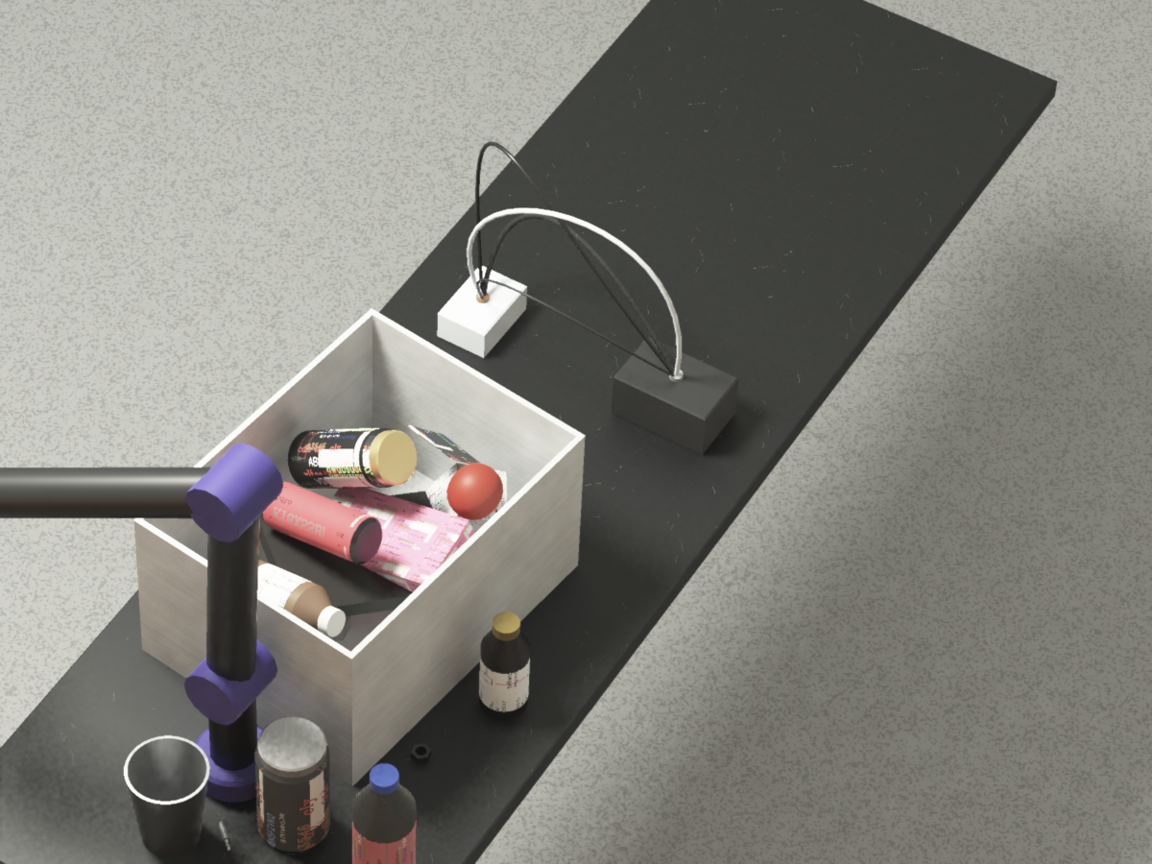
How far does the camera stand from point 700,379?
4.959 m

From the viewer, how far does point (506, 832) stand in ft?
18.623

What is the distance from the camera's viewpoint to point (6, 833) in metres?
4.575

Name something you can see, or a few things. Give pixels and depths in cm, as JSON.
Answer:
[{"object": "jar", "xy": [351, 458], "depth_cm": 468.1}, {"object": "card", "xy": [445, 445], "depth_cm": 474.2}]

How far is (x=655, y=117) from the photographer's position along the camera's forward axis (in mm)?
5335

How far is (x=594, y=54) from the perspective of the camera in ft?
21.899

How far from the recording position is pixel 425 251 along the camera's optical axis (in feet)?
20.932

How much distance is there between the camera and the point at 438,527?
468.9 cm

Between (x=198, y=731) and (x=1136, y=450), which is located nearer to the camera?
(x=198, y=731)

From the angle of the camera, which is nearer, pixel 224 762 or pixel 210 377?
pixel 224 762

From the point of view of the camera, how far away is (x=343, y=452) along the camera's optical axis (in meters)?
4.693

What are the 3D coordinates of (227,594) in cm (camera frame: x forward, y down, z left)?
(437.0, 16.5, 35.5)

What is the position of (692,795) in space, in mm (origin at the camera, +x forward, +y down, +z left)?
(5728, 484, -155)

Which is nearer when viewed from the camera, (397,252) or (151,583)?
(151,583)

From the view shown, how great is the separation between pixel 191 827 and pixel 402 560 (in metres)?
0.382

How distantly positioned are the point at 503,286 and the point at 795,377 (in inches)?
14.20

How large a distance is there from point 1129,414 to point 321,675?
2012mm

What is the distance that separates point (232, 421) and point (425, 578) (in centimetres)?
153.6
